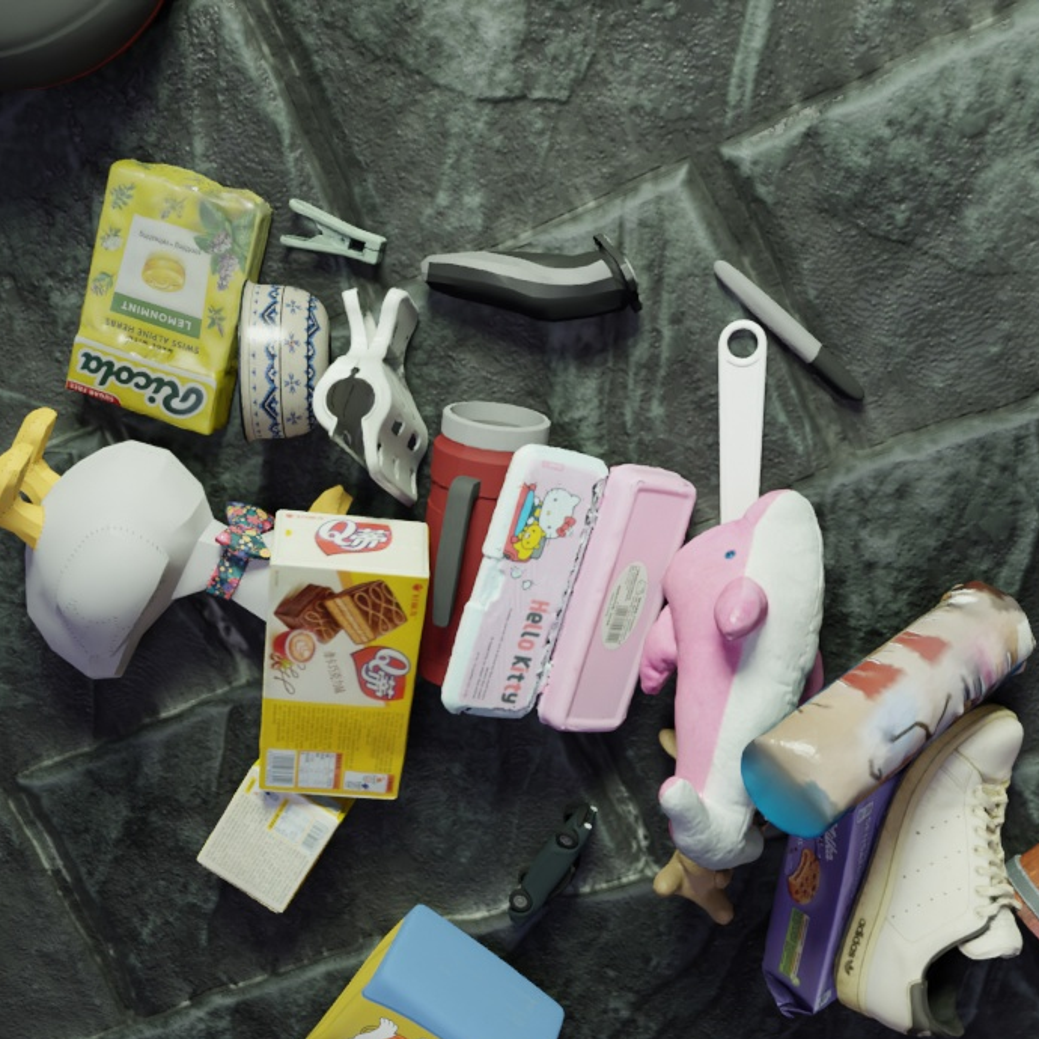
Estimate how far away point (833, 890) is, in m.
0.98
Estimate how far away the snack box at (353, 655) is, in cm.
100.9
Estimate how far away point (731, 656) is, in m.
0.88
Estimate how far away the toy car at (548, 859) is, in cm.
108.3
